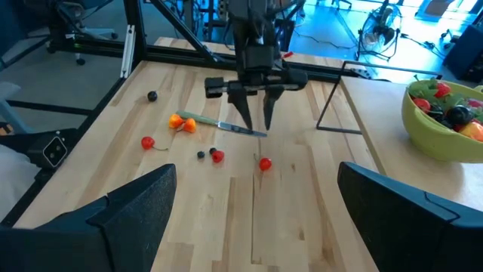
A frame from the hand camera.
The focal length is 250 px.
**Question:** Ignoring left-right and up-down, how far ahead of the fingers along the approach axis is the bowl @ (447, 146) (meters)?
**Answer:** 0.181

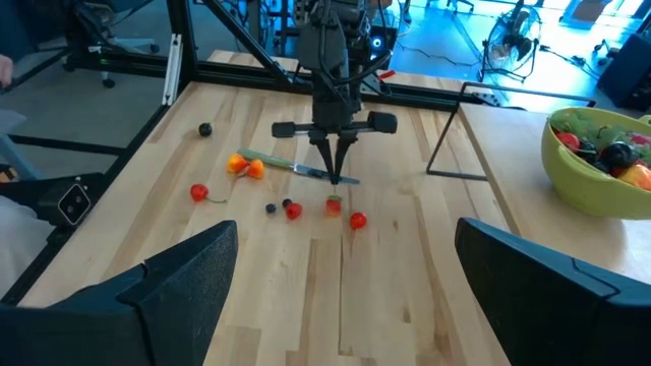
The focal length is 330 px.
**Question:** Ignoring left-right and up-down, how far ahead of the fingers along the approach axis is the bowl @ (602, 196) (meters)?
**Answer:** 0.181

